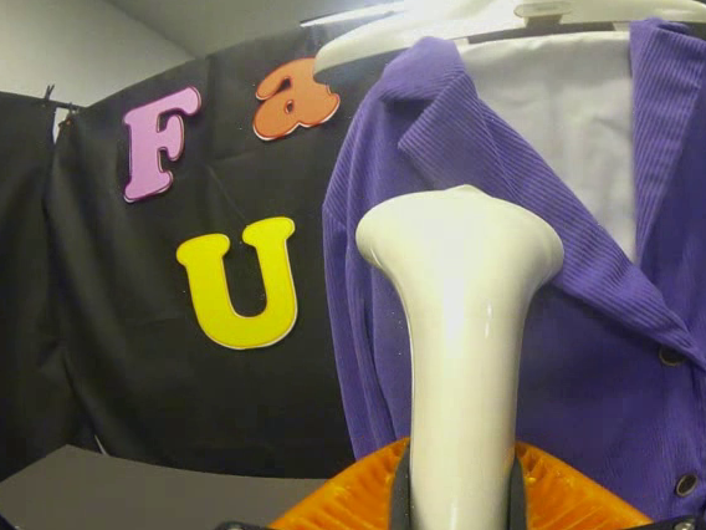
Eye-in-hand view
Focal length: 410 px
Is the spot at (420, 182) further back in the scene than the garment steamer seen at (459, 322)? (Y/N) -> Y
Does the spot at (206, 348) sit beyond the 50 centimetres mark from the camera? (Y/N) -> Y
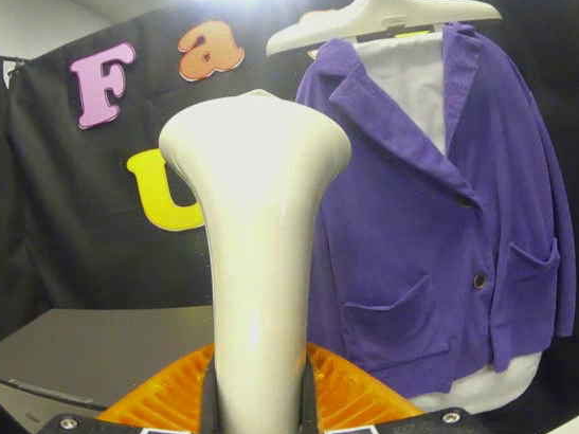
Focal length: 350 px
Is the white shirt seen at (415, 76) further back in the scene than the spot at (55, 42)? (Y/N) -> N
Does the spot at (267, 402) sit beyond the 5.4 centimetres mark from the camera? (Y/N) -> Y
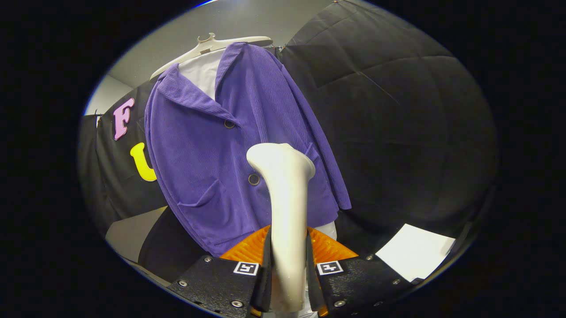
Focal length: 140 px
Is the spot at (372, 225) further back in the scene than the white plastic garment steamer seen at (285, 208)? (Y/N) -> Y
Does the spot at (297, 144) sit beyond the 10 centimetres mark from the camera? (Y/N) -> Y
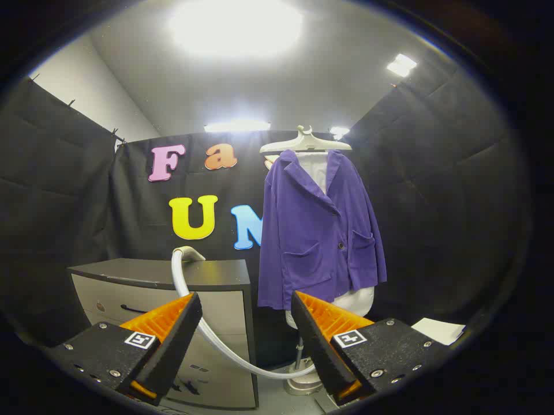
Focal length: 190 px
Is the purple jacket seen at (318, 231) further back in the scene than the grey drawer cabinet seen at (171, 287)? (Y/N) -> Y
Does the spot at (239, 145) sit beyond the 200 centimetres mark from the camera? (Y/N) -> N
